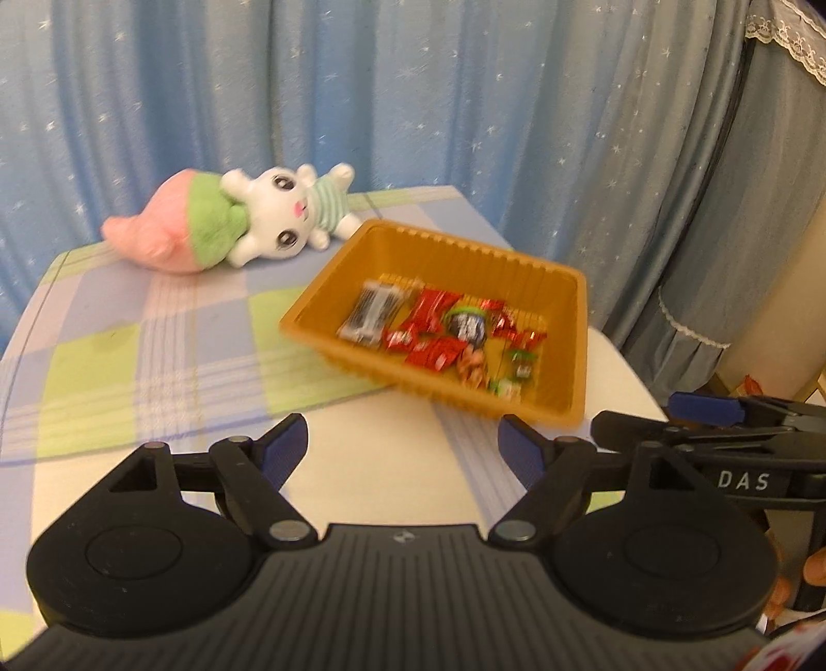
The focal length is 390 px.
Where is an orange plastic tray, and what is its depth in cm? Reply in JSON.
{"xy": [543, 294], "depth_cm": 43.6}
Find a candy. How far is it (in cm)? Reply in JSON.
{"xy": [380, 301], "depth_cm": 42.2}
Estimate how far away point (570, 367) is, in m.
0.33
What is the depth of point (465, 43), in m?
0.61
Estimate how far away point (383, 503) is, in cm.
29.3
